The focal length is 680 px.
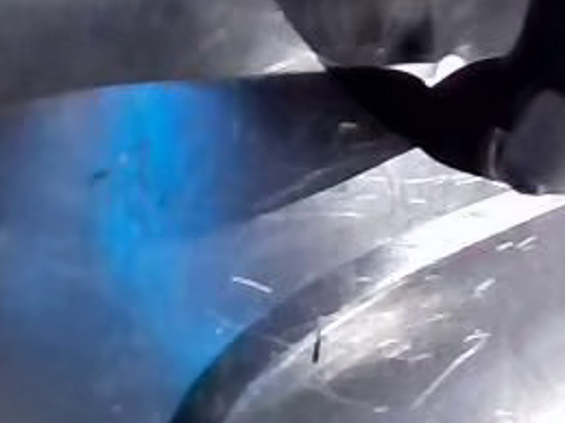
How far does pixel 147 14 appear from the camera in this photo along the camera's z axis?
96 millimetres

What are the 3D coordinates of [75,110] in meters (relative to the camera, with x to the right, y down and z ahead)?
(-0.028, -0.014, 0.092)

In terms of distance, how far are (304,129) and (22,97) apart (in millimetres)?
46

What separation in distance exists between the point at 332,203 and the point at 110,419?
51 mm

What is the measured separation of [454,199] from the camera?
13.6cm

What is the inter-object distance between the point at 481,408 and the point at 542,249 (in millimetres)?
37

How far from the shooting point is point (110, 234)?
3.83 inches

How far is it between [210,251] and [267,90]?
0.090ft

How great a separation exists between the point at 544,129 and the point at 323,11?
39mm

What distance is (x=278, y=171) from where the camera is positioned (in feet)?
0.37

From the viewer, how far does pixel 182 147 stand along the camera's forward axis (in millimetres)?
102

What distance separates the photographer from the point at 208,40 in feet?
0.34

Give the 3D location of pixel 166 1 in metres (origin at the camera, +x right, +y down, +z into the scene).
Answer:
(-0.016, -0.030, 0.097)

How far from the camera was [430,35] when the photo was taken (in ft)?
0.41

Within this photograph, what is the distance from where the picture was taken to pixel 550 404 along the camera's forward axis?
0.16 m

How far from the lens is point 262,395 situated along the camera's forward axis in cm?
11.3

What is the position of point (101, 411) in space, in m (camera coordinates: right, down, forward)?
(-0.027, 0.029, 0.098)
